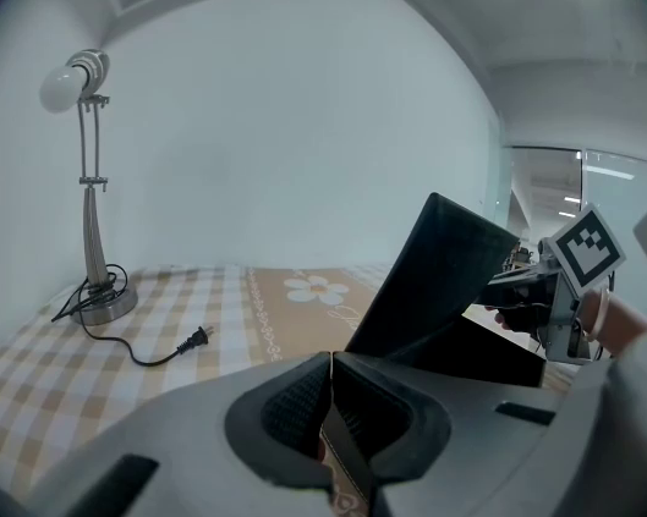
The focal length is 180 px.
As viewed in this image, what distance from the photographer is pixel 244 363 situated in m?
0.21

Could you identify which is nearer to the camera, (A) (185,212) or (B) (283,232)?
(A) (185,212)

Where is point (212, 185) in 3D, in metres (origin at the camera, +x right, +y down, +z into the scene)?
(-0.307, -0.203, 0.447)

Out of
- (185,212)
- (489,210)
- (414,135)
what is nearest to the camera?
(185,212)

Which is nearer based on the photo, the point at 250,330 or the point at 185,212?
the point at 250,330

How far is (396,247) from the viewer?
85.4cm

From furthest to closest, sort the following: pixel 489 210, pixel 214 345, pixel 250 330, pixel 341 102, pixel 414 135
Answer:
pixel 489 210 > pixel 414 135 > pixel 341 102 > pixel 250 330 > pixel 214 345

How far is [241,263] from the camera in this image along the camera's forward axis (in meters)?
0.54

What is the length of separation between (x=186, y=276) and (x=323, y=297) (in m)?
0.37

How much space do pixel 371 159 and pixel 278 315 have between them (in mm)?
651

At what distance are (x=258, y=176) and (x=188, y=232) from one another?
0.26 meters

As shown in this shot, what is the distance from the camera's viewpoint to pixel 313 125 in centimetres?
52.3

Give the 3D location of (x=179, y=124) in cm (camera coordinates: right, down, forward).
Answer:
(-38.7, -36.2, 35.5)

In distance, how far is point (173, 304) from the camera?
1.016 ft

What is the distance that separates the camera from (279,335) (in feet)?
0.93

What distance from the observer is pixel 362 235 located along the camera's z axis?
731 mm

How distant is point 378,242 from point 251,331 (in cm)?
64.9

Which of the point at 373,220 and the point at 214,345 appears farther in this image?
the point at 373,220

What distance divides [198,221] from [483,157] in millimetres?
2017

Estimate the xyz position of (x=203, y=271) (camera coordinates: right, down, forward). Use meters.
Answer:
(-0.337, 0.036, 0.466)

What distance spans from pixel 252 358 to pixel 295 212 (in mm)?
456

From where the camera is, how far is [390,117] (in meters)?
0.65

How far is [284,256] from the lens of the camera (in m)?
0.60
